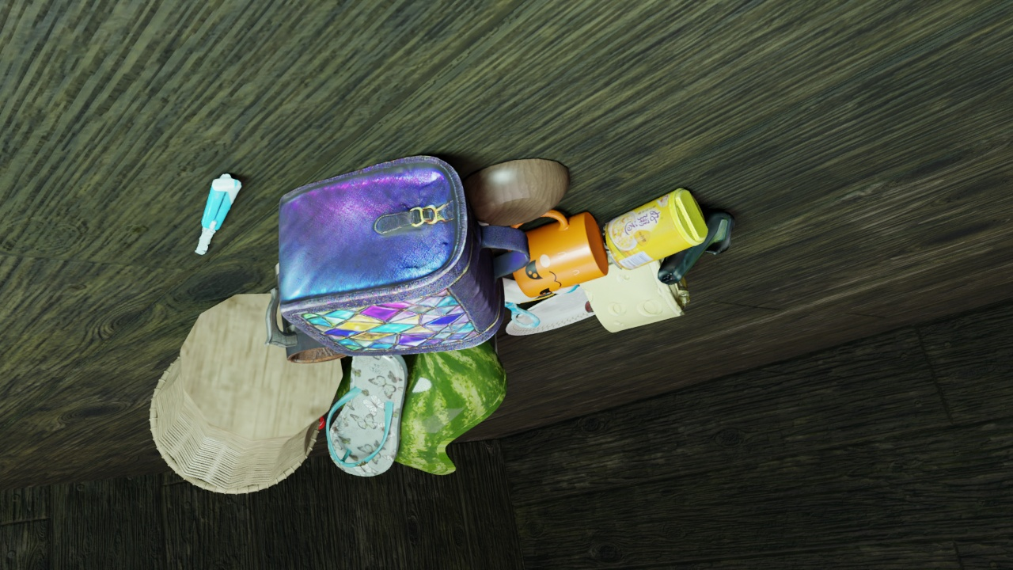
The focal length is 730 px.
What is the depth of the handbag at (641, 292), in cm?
97.0
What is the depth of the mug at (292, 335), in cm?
81.2
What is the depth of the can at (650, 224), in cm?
84.6
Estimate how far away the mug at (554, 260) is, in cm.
84.0
